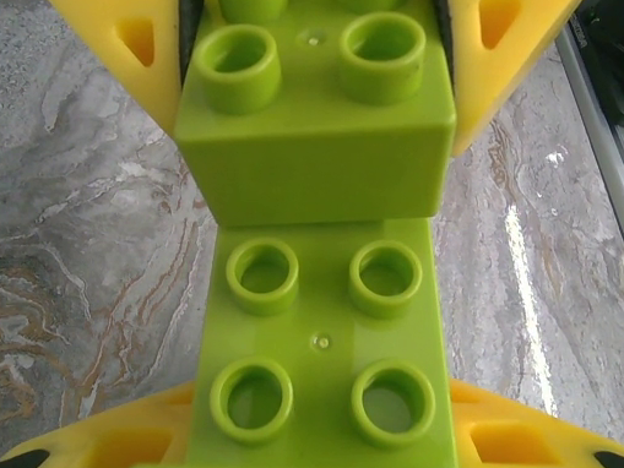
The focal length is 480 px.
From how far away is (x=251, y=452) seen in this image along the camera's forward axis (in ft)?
0.180

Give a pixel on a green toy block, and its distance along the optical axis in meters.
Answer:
[324,332], 0.062 meters

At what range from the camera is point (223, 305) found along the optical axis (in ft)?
0.211

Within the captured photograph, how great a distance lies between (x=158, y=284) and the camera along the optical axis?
165 mm

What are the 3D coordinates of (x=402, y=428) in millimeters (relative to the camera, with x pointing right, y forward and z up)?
(11, 57, -23)

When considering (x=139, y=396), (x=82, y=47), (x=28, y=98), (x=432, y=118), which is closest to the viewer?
(x=432, y=118)

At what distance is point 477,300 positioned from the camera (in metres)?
0.215

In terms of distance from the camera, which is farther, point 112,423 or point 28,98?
point 28,98

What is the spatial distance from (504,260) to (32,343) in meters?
0.199

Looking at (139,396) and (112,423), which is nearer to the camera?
(112,423)

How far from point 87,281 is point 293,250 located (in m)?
0.113

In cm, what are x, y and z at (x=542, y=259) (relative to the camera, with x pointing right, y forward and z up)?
(11.7, 24.4, -1.3)

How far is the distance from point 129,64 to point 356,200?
0.035 meters

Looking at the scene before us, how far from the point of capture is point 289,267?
0.208 ft

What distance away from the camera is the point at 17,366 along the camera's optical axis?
0.138 metres

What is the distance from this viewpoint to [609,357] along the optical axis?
229mm

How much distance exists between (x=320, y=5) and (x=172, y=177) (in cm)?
13.6

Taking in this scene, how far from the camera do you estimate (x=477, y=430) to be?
0.228 feet
